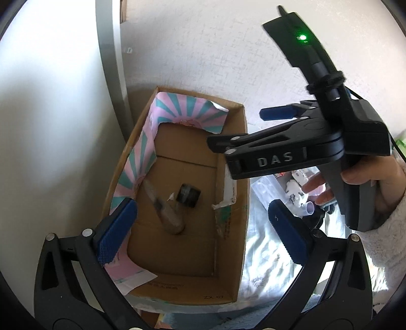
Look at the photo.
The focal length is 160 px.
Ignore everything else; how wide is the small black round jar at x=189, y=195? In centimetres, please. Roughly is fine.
Best guess: 4 centimetres.
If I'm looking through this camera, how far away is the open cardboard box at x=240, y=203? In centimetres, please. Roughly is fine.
Estimated at 20 centimetres.
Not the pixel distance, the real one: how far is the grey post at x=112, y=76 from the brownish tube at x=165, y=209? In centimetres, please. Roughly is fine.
Around 24 centimetres, point to point.
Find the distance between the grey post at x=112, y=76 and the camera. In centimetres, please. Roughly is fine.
Depth: 19 centimetres.
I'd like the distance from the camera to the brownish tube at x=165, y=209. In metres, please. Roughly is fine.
I'd estimate 0.25 metres.
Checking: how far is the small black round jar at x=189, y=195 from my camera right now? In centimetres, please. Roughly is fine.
It's 26 centimetres away.
